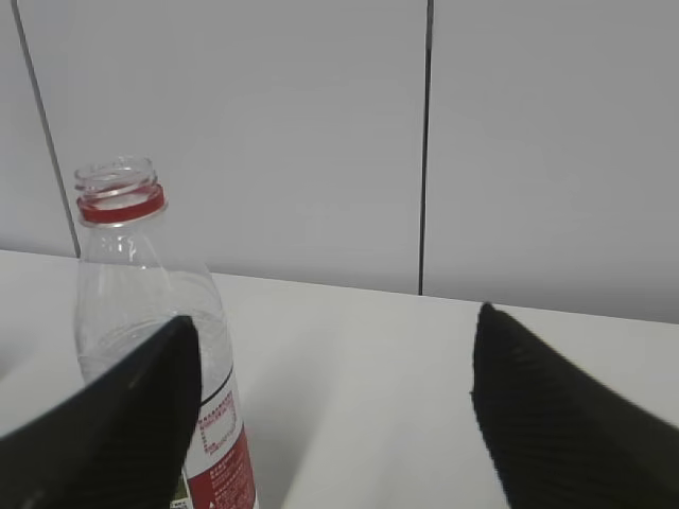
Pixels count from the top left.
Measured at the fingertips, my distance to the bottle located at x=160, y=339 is 3.9 centimetres.
